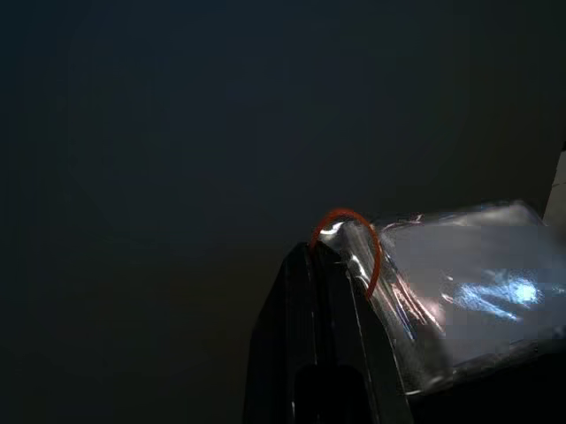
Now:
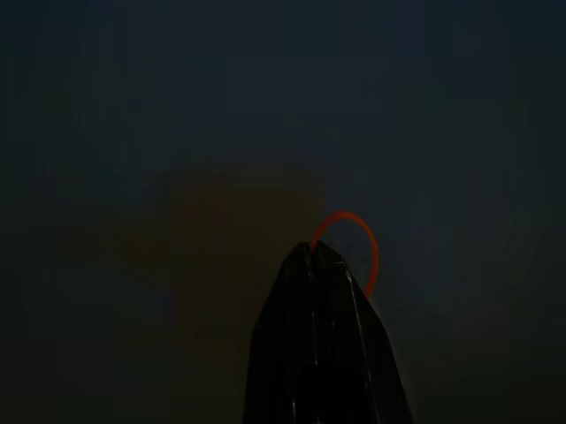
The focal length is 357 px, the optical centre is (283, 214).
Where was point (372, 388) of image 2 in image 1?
on the gripper
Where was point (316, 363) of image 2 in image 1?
on the gripper
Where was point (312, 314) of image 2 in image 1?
on the gripper
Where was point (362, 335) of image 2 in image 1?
on the gripper
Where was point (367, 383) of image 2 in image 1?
on the gripper
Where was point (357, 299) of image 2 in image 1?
on the gripper
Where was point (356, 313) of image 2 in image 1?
on the gripper
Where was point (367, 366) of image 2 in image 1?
on the gripper
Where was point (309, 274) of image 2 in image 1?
on the gripper
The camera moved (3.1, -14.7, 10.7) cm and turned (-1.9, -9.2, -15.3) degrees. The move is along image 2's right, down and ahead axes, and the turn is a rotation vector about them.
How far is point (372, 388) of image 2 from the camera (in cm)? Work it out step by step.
Match in image 1: it moves with the camera, so can't triangulate
Depth ≈ 6.3 cm
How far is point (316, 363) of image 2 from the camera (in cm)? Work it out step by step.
Match in image 1: it moves with the camera, so can't triangulate
Depth ≈ 6.6 cm
